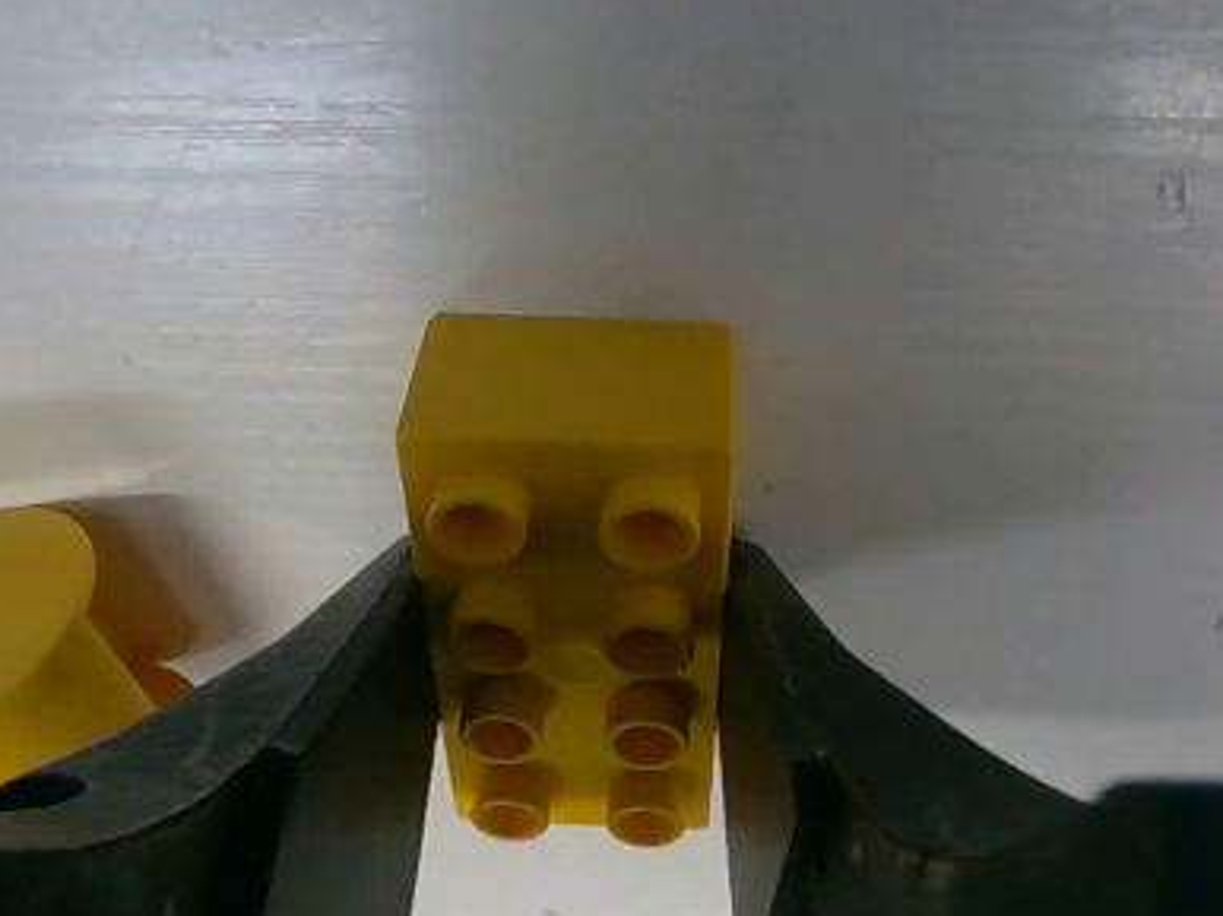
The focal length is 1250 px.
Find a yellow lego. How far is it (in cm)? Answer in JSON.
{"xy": [568, 445], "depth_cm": 11.4}
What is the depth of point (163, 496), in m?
0.15
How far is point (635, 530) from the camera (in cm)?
11.9
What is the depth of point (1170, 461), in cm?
13.3
